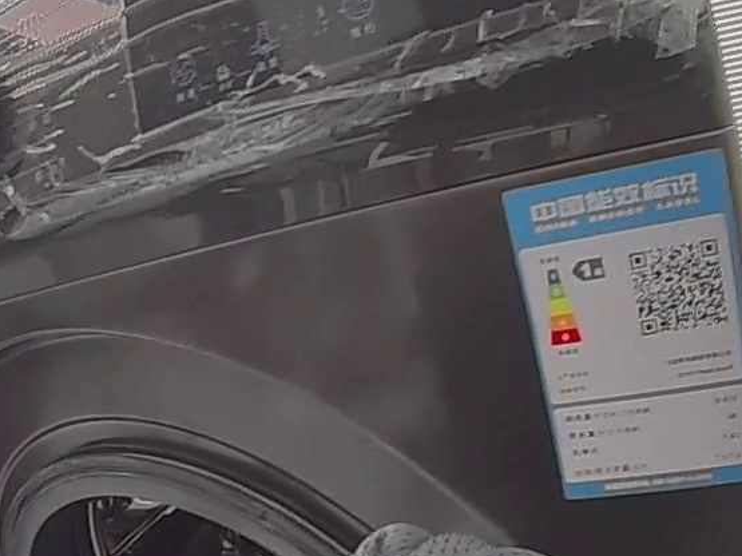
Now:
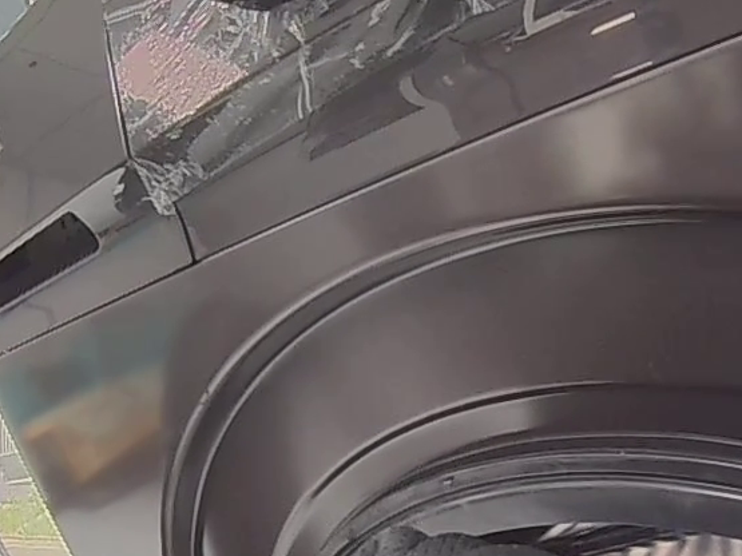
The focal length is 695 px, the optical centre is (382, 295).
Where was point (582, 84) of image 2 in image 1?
[112, 271]
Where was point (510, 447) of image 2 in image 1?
[113, 455]
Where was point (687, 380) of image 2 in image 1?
[191, 432]
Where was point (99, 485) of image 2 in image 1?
out of view
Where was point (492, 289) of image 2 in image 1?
[89, 366]
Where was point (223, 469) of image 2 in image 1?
out of view
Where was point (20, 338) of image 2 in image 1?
out of view
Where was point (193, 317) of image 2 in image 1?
out of view
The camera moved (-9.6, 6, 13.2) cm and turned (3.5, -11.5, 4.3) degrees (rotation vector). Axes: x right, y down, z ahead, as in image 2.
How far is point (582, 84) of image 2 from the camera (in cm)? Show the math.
In image 1: (112, 271)
Lens distortion: too large to triangulate
Depth ≈ 14.7 cm
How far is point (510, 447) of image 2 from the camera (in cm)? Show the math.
In image 1: (113, 455)
Lens distortion: too large to triangulate
Depth ≈ 20.2 cm
